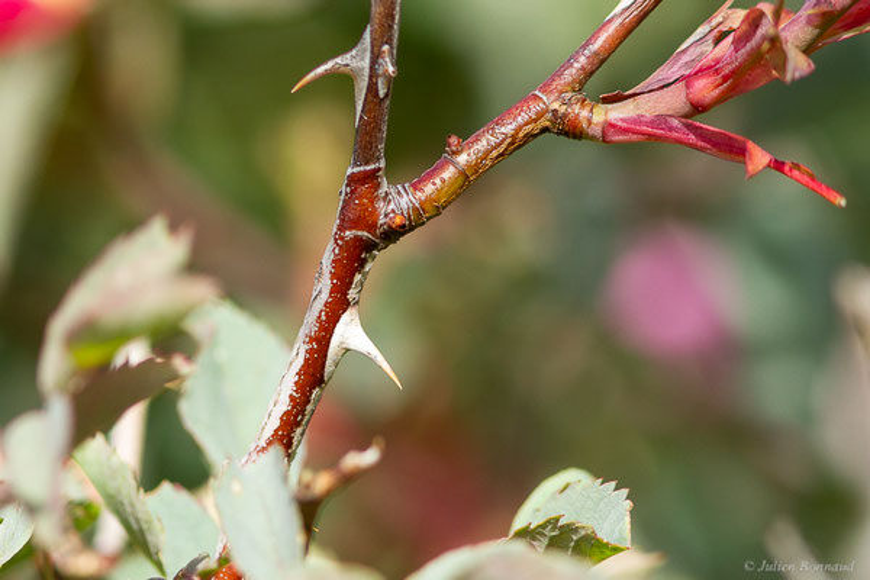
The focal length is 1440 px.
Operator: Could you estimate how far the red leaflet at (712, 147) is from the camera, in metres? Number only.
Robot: 0.118
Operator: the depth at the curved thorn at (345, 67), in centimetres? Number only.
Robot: 12.0
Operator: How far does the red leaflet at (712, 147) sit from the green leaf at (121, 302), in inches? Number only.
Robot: 1.9
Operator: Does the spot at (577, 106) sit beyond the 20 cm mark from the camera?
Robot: No.
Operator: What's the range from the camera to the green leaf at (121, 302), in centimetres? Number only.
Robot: 11.1
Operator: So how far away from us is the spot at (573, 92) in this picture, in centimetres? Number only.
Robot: 12.3
